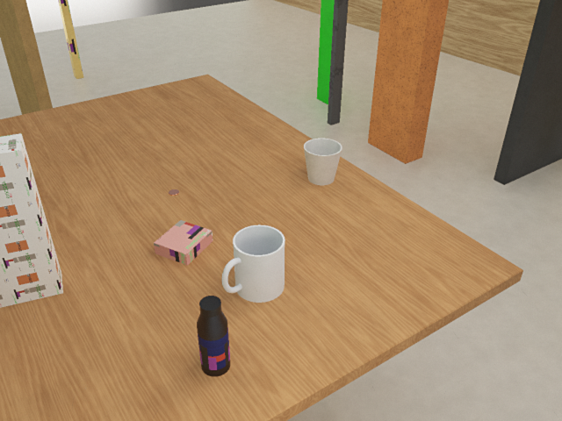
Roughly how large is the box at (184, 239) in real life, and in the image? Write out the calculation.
Actual span: about 8.9 cm
Endpoints: (167, 257), (199, 226)
Apparent span = sqrt((199 - 167)^2 + (257 - 226)^2) = 45 px
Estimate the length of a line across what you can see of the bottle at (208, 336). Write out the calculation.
Actual span: about 4.2 cm
Endpoints: (197, 337), (227, 335)
Apparent span = sqrt((227 - 197)^2 + (337 - 335)^2) = 30 px
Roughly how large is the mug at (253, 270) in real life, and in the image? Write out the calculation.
Actual span: about 13.0 cm
Endpoints: (253, 225), (253, 301)
Apparent span = 301 - 225 = 76 px
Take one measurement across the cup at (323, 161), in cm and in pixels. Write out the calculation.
Actual span: about 7.3 cm
Endpoints: (306, 161), (338, 161)
Apparent span = 338 - 306 = 32 px
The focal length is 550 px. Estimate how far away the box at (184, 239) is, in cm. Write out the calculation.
Distance = focal length * actual span / apparent span = 550 * 8.9 / 45 = 108.8 cm
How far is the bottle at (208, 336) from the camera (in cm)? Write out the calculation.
Distance = focal length * actual span / apparent span = 550 * 4.2 / 30 = 77.0 cm
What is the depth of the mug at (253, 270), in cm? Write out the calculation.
Distance = focal length * actual span / apparent span = 550 * 13.0 / 76 = 94.1 cm
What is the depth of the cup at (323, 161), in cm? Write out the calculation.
Distance = focal length * actual span / apparent span = 550 * 7.3 / 32 = 125.5 cm
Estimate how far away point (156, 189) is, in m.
1.246
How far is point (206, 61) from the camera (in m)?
4.053
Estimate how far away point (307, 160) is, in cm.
123.7
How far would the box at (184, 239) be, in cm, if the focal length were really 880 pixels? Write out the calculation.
Distance = focal length * actual span / apparent span = 880 * 8.9 / 45 = 174.0 cm
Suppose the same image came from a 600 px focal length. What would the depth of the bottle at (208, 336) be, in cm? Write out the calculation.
Distance = focal length * actual span / apparent span = 600 * 4.2 / 30 = 84.0 cm
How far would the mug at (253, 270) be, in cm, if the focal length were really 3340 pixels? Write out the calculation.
Distance = focal length * actual span / apparent span = 3340 * 13.0 / 76 = 571.3 cm
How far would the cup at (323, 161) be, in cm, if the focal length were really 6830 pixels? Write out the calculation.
Distance = focal length * actual span / apparent span = 6830 * 7.3 / 32 = 1558.1 cm
